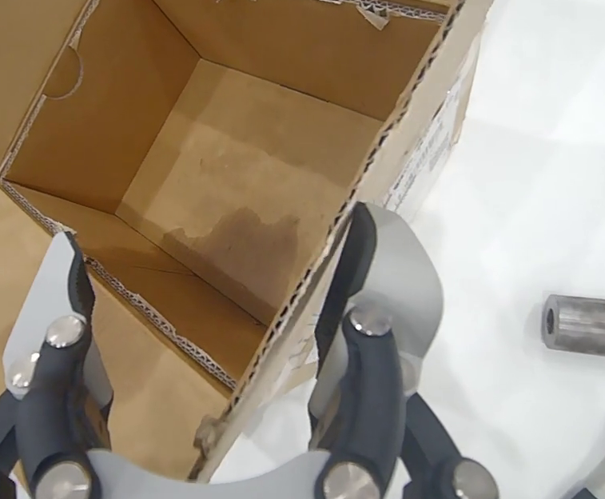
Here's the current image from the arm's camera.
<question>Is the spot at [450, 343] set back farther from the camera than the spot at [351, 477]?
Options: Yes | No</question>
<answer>Yes</answer>
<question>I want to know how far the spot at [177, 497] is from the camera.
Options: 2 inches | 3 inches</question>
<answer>2 inches</answer>
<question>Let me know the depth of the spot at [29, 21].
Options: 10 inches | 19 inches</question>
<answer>10 inches</answer>
